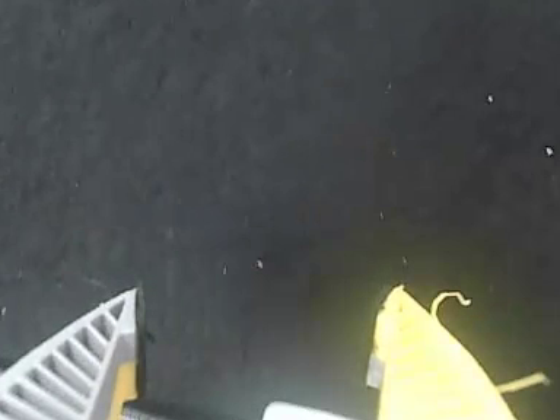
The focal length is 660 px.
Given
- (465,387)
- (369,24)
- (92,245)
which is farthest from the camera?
(369,24)

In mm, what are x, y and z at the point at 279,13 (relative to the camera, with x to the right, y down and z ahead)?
(0, -59, 203)

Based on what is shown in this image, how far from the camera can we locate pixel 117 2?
0.647ft

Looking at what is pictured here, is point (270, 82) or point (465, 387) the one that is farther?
point (270, 82)

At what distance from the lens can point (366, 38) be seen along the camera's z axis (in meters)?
0.205

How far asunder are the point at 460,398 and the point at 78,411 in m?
0.054

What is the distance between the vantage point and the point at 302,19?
0.668 feet

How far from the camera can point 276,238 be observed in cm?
19.3

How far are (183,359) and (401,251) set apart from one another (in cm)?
7.0

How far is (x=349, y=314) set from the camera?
19.3 centimetres

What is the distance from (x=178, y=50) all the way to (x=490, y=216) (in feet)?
0.342

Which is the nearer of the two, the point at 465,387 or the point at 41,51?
the point at 465,387

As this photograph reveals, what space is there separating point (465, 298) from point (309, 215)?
5.0 cm

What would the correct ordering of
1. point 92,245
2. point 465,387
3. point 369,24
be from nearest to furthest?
point 465,387 < point 92,245 < point 369,24

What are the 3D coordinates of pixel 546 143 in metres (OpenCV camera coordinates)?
(0.078, -0.020, 0.208)

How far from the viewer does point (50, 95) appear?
0.190 m

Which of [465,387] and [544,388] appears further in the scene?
[544,388]

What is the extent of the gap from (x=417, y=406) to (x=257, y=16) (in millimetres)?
139

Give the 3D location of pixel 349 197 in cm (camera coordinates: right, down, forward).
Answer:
(2.0, -0.4, 19.8)

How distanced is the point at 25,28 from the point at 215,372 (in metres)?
0.116

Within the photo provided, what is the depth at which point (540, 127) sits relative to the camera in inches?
8.19

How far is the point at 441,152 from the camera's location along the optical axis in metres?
0.203

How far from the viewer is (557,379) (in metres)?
0.198
